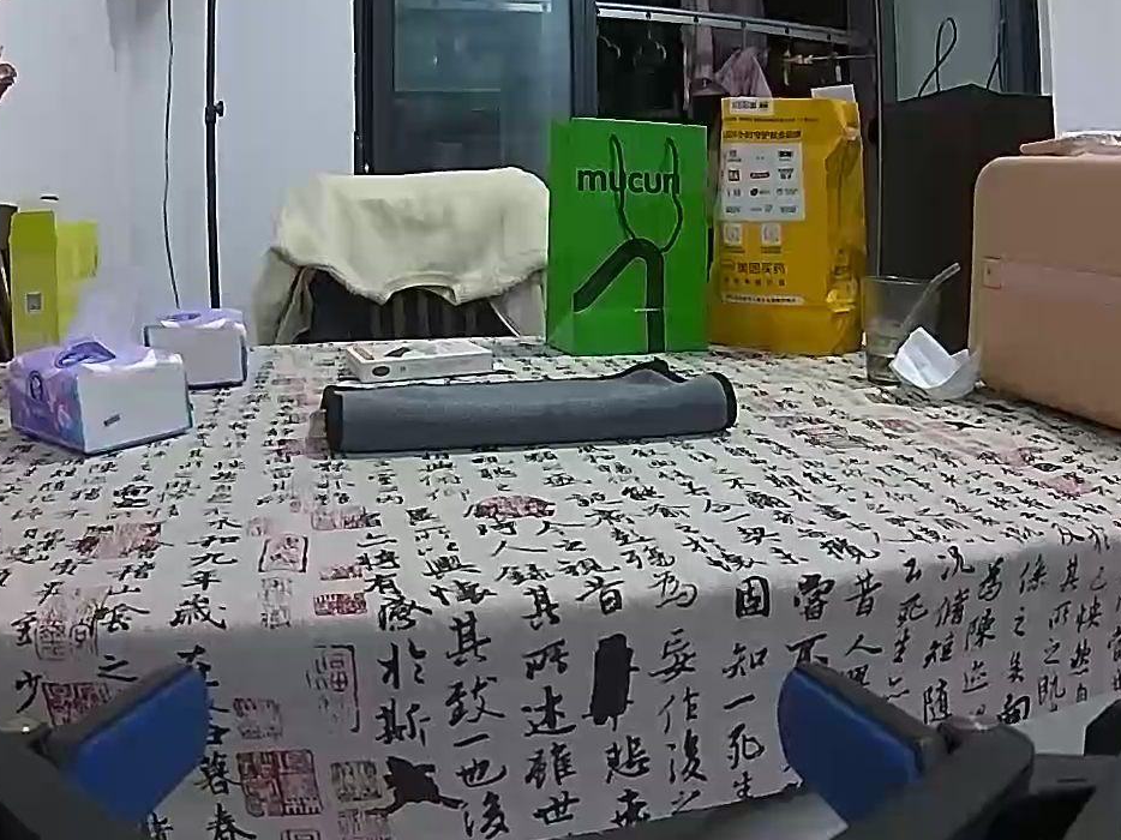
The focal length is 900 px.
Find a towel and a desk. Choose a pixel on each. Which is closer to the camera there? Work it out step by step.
Towel: pixel (528, 413), depth ~ 61.7 cm
Desk: pixel (622, 539), depth ~ 44.1 cm
Depths: 44.1 < 61.7
Closer: desk
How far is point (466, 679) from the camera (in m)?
0.37
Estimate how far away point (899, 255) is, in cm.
102.2
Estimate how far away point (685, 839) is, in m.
0.42
